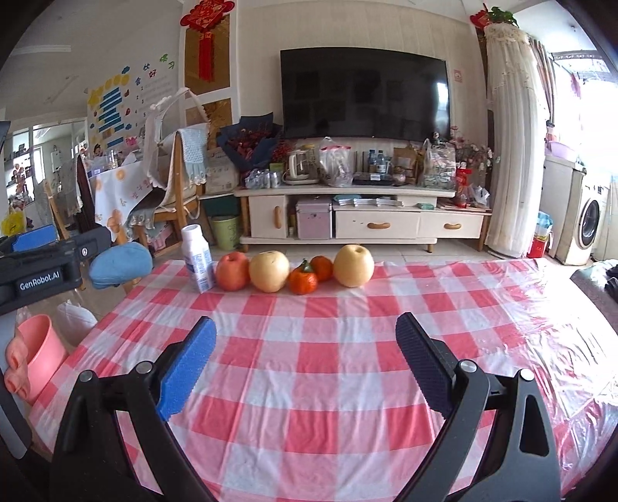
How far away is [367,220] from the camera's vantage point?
142.8cm

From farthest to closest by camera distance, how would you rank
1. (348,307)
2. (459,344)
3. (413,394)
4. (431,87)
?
1. (431,87)
2. (348,307)
3. (459,344)
4. (413,394)

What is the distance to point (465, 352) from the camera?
0.267 metres

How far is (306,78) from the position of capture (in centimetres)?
129.2

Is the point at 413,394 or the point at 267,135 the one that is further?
the point at 267,135

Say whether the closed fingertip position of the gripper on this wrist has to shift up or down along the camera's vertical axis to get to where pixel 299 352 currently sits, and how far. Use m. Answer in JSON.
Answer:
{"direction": "down", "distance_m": 0.106}

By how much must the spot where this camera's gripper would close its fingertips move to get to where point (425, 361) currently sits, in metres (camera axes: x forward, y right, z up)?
(-0.053, 0.046, -0.006)

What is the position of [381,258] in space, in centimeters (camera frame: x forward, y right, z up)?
(145.1, 48.0, -4.7)

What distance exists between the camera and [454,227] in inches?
54.09

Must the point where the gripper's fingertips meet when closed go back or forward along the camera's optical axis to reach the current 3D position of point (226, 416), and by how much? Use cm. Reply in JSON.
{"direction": "forward", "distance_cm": 8.6}

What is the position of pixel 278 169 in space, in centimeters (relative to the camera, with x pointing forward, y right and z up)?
(149.3, -18.0, 54.1)

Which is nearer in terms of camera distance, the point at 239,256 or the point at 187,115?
the point at 239,256

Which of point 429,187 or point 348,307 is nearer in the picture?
point 348,307

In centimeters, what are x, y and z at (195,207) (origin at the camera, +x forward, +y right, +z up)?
(153.5, -78.2, 31.5)

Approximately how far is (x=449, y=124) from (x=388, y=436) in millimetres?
1859

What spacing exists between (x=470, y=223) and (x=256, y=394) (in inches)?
66.94

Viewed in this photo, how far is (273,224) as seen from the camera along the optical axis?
4.952 ft

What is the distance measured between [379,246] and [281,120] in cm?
112.5

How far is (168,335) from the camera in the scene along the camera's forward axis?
0.333 meters

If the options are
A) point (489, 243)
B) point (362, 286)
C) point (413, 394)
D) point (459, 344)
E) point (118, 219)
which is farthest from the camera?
point (489, 243)

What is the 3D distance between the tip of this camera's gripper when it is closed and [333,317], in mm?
261

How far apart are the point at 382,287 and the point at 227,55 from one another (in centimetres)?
190.6

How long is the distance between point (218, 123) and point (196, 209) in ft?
2.216

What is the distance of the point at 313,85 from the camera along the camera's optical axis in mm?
1315

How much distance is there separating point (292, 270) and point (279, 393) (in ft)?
0.776

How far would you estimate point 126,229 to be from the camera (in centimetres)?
124.1

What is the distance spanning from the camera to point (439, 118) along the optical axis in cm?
130.4
